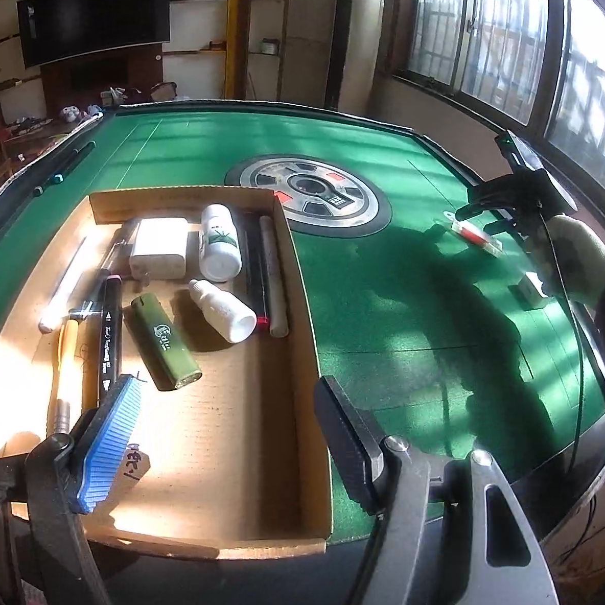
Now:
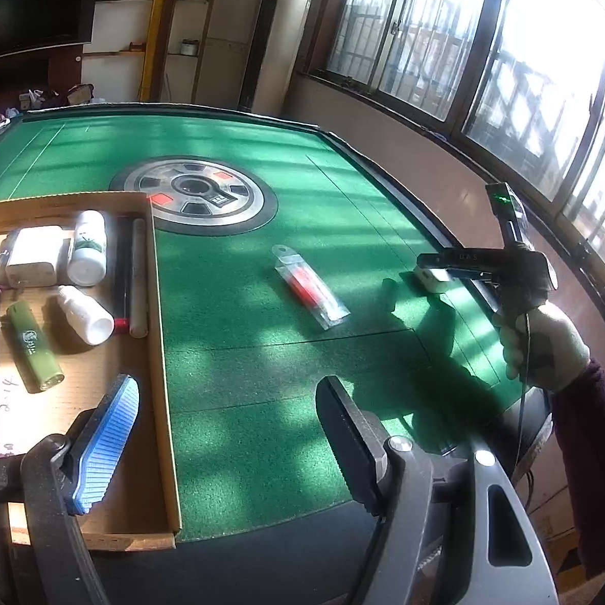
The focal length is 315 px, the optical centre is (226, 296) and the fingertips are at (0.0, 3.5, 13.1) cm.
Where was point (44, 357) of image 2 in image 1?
[179, 353]
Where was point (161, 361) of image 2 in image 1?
[316, 362]
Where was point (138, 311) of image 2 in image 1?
[278, 310]
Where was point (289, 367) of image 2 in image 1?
[417, 374]
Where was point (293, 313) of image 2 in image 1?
[418, 320]
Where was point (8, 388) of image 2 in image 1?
[135, 384]
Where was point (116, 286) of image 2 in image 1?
[253, 283]
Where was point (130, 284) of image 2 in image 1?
[267, 282]
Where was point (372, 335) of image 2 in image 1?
[484, 346]
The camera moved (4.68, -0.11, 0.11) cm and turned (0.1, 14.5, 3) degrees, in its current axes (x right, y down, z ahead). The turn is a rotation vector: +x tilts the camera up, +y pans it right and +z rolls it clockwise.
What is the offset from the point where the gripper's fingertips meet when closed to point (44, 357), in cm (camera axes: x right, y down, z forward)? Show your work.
In image 1: (179, 353)
Lens distortion: too large to triangulate
Estimated depth ≈ 18.5 cm
Right of the camera ≈ -12.4 cm
Down from the camera ≈ 4.1 cm
From the fingertips = (right, down, depth) - fingertips = (-12.4, 4.1, 18.5) - (0.0, 3.5, 13.1) = (-12.4, 0.6, 5.4) cm
Between the fingers? no
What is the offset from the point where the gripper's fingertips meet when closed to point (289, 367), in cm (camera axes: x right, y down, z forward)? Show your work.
In image 1: (417, 374)
Lens distortion: too large to triangulate
Estimated depth ≈ 24.0 cm
Right of the camera ≈ 4.9 cm
Down from the camera ≈ 5.6 cm
From the fingertips = (right, down, depth) - fingertips = (4.9, 5.6, 24.0) - (0.0, 3.5, 13.1) = (4.9, 2.1, 10.9) cm
Between the fingers? no
